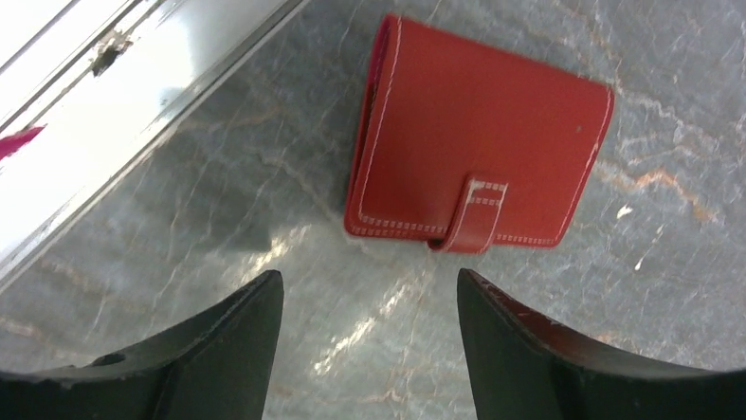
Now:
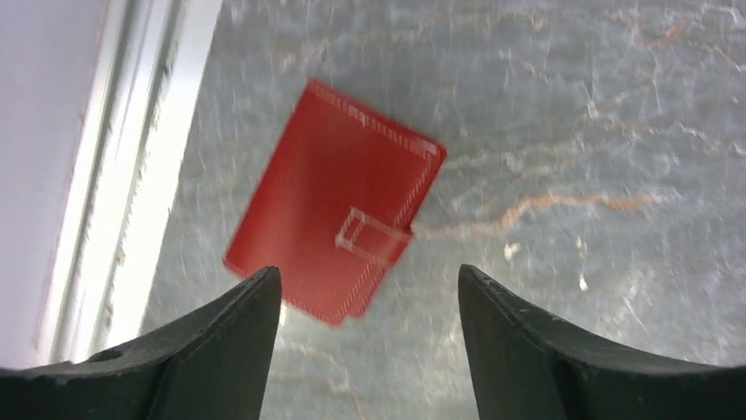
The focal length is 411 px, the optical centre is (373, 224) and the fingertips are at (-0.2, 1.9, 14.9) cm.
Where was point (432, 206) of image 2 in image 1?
[611, 136]
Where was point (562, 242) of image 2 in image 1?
[653, 223]
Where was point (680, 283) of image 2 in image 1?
[676, 291]
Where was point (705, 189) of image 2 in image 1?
[734, 226]
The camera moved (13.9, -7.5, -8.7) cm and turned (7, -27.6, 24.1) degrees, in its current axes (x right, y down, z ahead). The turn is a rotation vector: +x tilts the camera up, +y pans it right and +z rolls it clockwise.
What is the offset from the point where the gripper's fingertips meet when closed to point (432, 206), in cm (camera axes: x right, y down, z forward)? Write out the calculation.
Same point in image 1: (611, 136)
Lens distortion: small
With the camera's turn undone = (611, 136) rotated by (-7, 27.6, -24.1) degrees = (892, -30)
Disparity in x = 892 − 432 = 460 px
Pixels from centre = 892 − 373 = 519 px
Depth = (focal length × move right − pixels from centre × move ahead) ÷ disparity = (411 × 13.9 − 519 × (-8.7)) ÷ 460 = (5712.9 − (-4515.3)) ÷ 460 = 10228.2 ÷ 460 = 22.2 cm
Right of the camera = (x − centre x) × depth ÷ focal length = (432 − 373) × 22.2 ÷ 411 = 3.2 cm
Down from the camera = (y − centre y) × depth ÷ focal length = (206 − 224) × 22.2 ÷ 411 = -1.0 cm
From the fingertips = (right, down, depth) − fingertips = (3.2, -1.0, 22.2) − (-0.2, 1.9, 14.9) = (3.4, -2.9, 7.3) cm
Between the fingers? no
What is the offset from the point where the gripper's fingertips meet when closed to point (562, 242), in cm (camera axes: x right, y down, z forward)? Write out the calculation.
Same point in image 1: (653, 223)
Lens distortion: small
With the camera's turn undone = (653, 223) rotated by (-7, 27.6, -24.1) degrees = (1080, 35)
Disparity in x = 1080 − 562 = 518 px
Pixels from centre = 1080 − 373 = 707 px
Depth = (focal length × move right − pixels from centre × move ahead) ÷ disparity = (411 × 13.9 − 707 × (-8.7)) ÷ 518 = (5712.9 − (-6150.9)) ÷ 518 = 11863.8 ÷ 518 = 22.9 cm
Right of the camera = (x − centre x) × depth ÷ focal length = (562 − 373) × 22.9 ÷ 411 = 10.5 cm
Down from the camera = (y − centre y) × depth ÷ focal length = (242 − 224) × 22.9 ÷ 411 = 1.0 cm
From the fingertips = (right, down, depth) − fingertips = (10.5, 1.0, 22.9) − (-0.2, 1.9, 14.9) = (10.7, -0.9, 8.0) cm
Between the fingers? no
